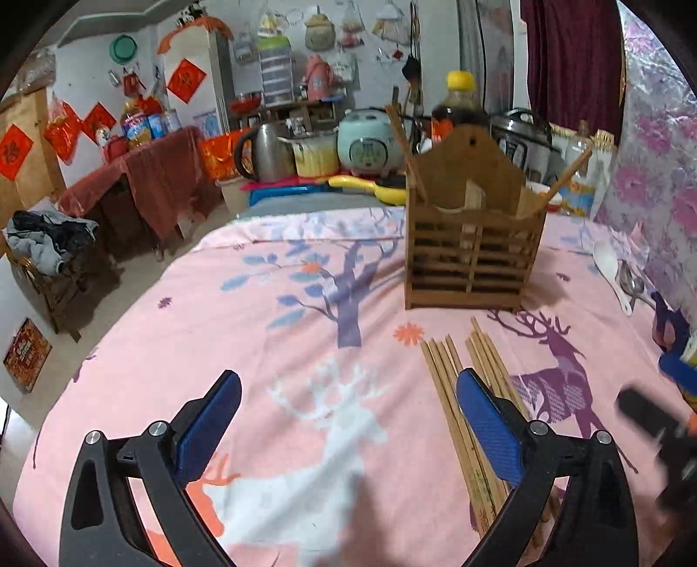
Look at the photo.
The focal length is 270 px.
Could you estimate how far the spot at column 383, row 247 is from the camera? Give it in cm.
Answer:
about 39.8 centimeters
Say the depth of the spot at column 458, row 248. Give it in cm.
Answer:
about 24.8 centimeters
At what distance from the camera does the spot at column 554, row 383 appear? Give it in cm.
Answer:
about 18.8 centimeters
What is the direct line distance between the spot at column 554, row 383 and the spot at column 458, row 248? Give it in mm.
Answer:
about 165 millimeters
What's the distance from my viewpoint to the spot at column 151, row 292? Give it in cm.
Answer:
about 35.4 centimeters
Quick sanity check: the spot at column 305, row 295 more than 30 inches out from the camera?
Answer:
no
